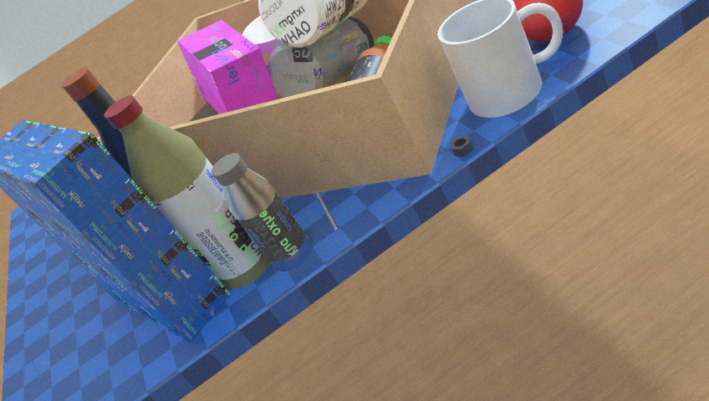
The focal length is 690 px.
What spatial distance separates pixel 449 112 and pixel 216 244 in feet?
0.939

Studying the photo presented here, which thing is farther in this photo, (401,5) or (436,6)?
(401,5)

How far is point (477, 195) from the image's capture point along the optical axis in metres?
1.692

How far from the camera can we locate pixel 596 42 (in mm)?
721

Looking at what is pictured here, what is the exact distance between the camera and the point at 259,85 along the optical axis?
2.619 ft

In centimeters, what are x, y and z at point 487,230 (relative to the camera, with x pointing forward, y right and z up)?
(158.6, 30.5, -7.0)

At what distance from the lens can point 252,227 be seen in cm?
64.2

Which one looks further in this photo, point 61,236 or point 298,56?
point 298,56

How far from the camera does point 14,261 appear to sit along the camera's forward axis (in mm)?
979

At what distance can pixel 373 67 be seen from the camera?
2.634ft

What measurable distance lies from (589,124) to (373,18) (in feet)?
3.116

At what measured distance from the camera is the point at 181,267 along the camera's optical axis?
0.646 m

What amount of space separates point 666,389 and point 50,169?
1.006 metres

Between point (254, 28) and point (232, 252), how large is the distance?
351 mm

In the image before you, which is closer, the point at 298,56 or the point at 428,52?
the point at 428,52

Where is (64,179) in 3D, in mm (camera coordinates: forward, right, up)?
(559, -235, 17)

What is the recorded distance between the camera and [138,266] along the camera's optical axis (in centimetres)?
61.5

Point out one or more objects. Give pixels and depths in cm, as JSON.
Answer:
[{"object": "jar", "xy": [319, 59], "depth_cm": 77.4}, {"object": "box", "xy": [108, 225], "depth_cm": 59.1}, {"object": "bottle", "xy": [186, 194], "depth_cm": 62.1}, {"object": "mug", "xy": [497, 55], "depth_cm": 65.9}]
